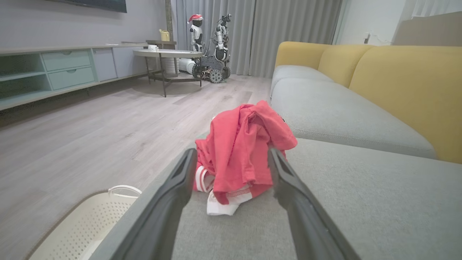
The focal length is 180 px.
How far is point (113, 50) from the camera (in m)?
1.84
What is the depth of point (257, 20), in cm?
320.8
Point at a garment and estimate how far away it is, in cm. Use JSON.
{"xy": [240, 152], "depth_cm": 23.5}
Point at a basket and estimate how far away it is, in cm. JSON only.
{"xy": [86, 225], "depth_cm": 55.0}
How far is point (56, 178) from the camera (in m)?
0.81
